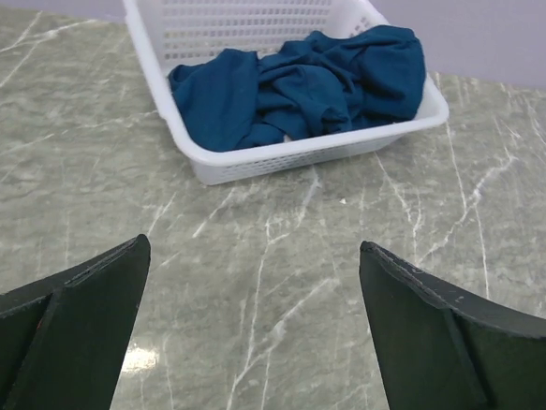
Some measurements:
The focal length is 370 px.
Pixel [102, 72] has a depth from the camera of 468 mm.
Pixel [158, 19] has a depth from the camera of 440 mm.
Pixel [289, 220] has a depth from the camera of 437 mm.
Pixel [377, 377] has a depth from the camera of 373 mm.
